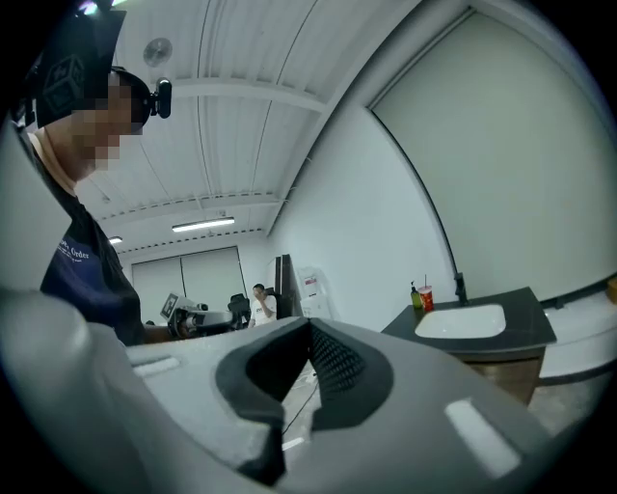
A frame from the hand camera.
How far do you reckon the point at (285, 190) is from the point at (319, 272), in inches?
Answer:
About 58.7 inches apart.
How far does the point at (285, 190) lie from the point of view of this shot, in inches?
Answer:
Close to 94.9 inches.
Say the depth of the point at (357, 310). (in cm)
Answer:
I'd estimate 151.1 centimeters.
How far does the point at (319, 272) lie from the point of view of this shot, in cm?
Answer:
208.9 centimeters, roughly.
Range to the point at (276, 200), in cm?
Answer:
270.7 centimeters or so.
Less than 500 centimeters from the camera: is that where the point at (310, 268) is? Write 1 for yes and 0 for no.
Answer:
1
